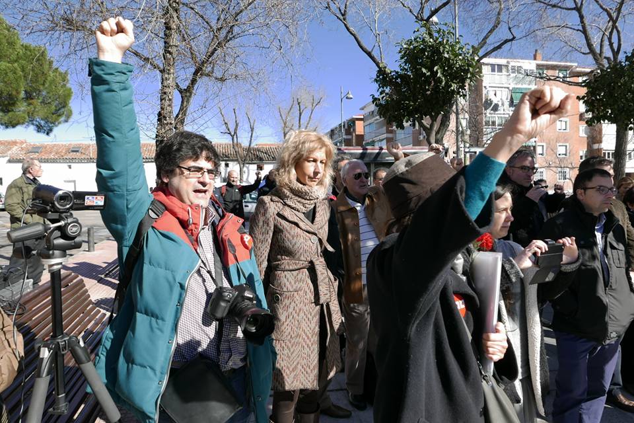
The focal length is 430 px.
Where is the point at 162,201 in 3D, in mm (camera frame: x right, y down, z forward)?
(-672, -45, 1893)

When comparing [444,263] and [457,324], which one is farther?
[457,324]

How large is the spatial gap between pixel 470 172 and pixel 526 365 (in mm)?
1559

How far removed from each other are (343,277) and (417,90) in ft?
9.85

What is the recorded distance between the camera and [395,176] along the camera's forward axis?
57.0 inches

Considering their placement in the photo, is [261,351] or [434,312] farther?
[261,351]

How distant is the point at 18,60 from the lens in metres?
17.1

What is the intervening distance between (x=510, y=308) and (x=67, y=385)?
8.80 ft

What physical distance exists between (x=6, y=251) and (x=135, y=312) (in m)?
12.5

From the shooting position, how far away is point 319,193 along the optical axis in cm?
284

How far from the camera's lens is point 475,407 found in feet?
4.56

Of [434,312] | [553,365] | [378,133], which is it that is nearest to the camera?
[434,312]

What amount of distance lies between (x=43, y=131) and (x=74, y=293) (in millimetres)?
22959

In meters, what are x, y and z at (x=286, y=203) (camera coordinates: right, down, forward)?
(-0.19, -0.05, 2.71)

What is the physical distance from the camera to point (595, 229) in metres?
2.96

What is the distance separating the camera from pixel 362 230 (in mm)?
3488

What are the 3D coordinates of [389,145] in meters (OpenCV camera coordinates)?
(0.71, -0.65, 4.27)

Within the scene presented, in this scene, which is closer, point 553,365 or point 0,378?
point 0,378

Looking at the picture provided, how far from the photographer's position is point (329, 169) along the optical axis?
304cm

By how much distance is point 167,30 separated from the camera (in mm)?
4918

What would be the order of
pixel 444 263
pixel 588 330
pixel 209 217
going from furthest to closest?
pixel 588 330, pixel 209 217, pixel 444 263

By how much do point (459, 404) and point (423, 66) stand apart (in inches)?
186

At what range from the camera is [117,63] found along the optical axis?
160 centimetres
